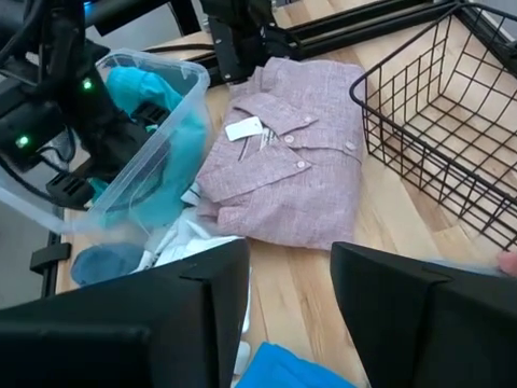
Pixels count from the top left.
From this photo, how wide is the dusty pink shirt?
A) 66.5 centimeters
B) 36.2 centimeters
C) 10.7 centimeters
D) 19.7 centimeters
D
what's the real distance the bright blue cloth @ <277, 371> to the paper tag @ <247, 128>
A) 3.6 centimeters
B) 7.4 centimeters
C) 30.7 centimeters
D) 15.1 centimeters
C
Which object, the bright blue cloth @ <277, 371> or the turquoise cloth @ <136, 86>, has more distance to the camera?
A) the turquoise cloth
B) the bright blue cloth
A
